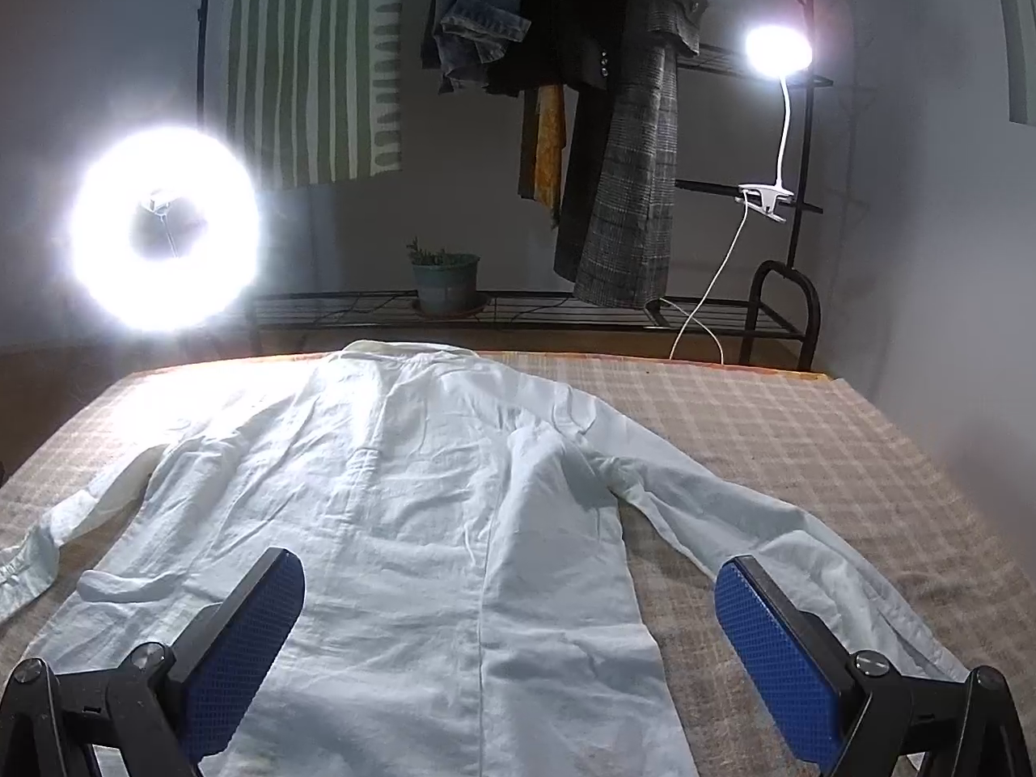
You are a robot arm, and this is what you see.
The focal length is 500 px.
Ignore everything else; how wide is the potted plant at [445, 275]? A rough figure will do. ~13 cm.
Which would the camera see as farther away: the sleeve at [714, 519] or the white garment at [463, 716]? The sleeve.
What distance separates the metal rack at [750, 318] from the camera? A rough figure will do. ~125 cm.
